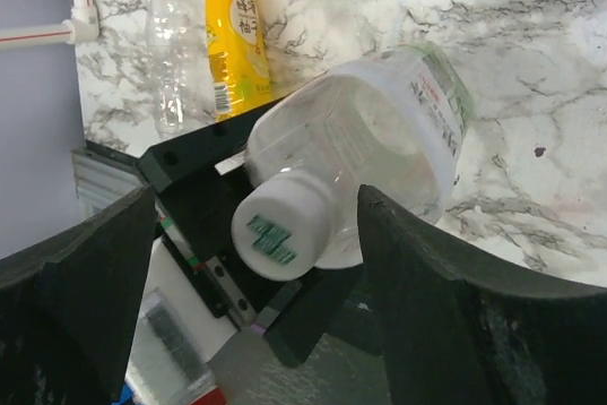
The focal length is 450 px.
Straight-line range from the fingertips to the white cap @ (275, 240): 17 mm.
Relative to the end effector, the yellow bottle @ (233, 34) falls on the left.
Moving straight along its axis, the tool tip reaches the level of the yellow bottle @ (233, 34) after 280 mm.
